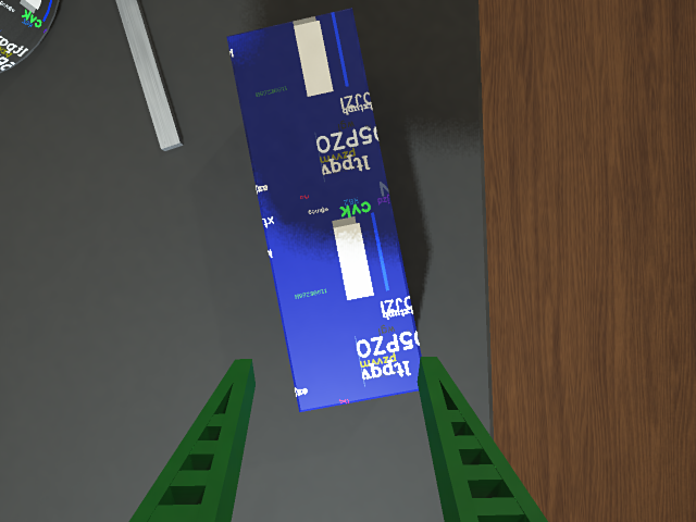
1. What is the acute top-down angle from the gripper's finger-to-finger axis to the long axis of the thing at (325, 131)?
About 79 deg
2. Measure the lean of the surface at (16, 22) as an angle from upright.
About 0 deg
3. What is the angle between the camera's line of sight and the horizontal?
About 87 deg
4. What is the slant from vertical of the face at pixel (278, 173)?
About 90 deg
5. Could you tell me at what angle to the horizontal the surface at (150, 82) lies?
About 0 deg
